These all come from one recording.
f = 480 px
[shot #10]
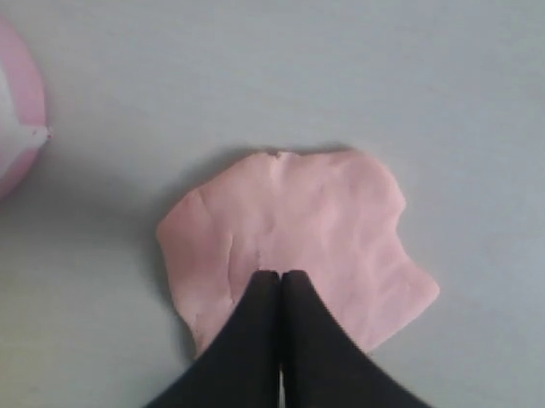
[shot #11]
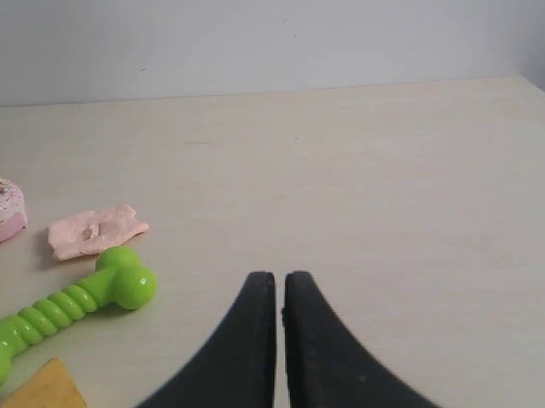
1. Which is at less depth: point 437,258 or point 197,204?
point 437,258
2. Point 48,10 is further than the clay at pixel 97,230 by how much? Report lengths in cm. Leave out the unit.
16.1
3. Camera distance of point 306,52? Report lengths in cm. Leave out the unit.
64.7
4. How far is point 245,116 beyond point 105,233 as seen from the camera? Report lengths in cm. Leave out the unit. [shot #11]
20.3
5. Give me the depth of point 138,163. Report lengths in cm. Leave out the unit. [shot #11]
53.4
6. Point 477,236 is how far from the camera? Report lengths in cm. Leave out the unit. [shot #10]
14.9
